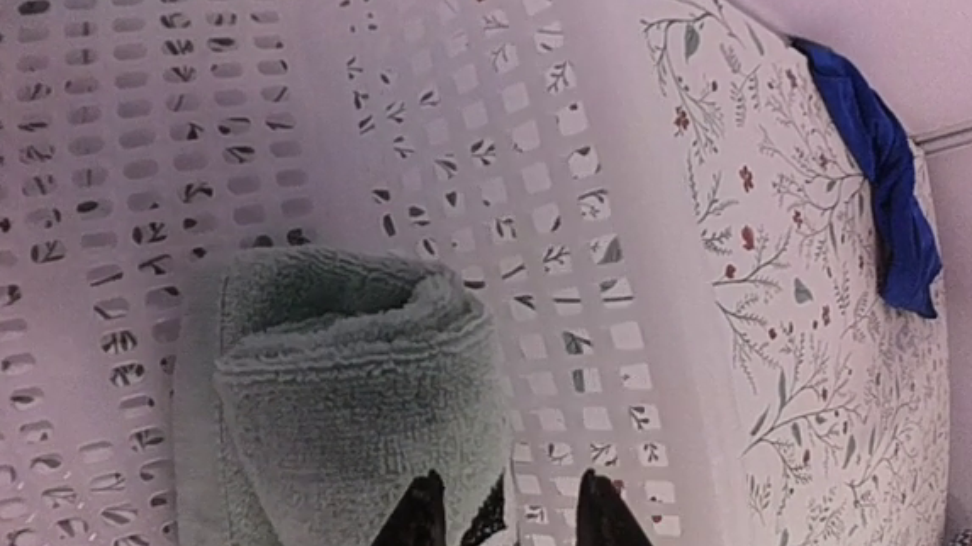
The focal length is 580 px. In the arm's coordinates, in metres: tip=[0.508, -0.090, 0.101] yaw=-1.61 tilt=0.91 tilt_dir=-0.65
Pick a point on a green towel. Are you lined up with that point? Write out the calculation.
Green towel: at (340, 375)
Going straight down, the gripper lands at: (457, 481)
Error right in the picture ~ -0.023 m
Error up in the picture ~ 0.022 m
Picture right, in the arm's axes = (cos(yaw), sin(yaw)) = (cos(-1.61), sin(-1.61)) = (-0.039, -0.999)
Picture up, in the arm's axes = (-sin(yaw), cos(yaw)) = (0.999, -0.039)
Move = error right * picture right + error up * picture up = -0.023 * (-0.039, -0.999) + 0.022 * (0.999, -0.039) = (0.023, 0.022) m
New position = tip + move = (0.508, -0.090) + (0.023, 0.022) = (0.531, -0.068) m
Distance to move = sqrt(0.023**2 + 0.022**2) = 0.032 m
Lined up (within 0.02 m)? 0.032 >= 0.02, so no
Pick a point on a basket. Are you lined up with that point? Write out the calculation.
Basket: at (265, 24)
Going straight down, the gripper lands at: (457, 481)
Error right in the picture ~ -0.036 m
Error up in the picture ~ 0.135 m
Picture right, in the arm's axes = (cos(yaw), sin(yaw)) = (cos(-1.61), sin(-1.61)) = (-0.039, -0.999)
Picture up, in the arm's axes = (-sin(yaw), cos(yaw)) = (0.999, -0.039)
Move = error right * picture right + error up * picture up = -0.036 * (-0.039, -0.999) + 0.135 * (0.999, -0.039) = (0.136, 0.031) m
New position = tip + move = (0.508, -0.090) + (0.136, 0.031) = (0.644, -0.059) m
Distance to move = sqrt(0.136**2 + 0.031**2) = 0.139 m
Lined up (within 0.02 m)? 0.139 >= 0.02, so no
